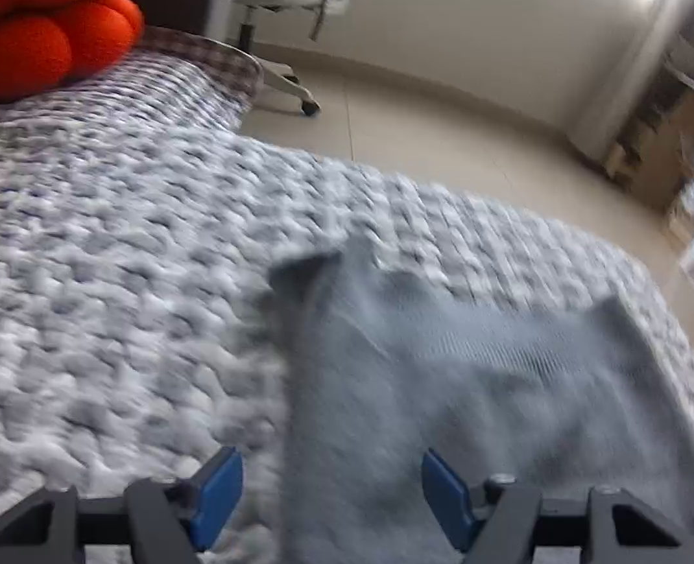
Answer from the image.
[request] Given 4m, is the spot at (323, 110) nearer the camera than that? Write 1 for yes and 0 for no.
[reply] 1
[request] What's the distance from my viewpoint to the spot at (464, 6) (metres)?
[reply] Somewhere near 2.007m.
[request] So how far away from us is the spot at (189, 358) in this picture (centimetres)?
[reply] I'd say 22.2cm.
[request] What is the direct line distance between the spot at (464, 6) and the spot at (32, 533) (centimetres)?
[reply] My estimate is 246.0cm.
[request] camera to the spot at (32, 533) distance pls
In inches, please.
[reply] About 2.7in from the camera.
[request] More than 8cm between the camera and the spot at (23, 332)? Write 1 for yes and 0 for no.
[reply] 1
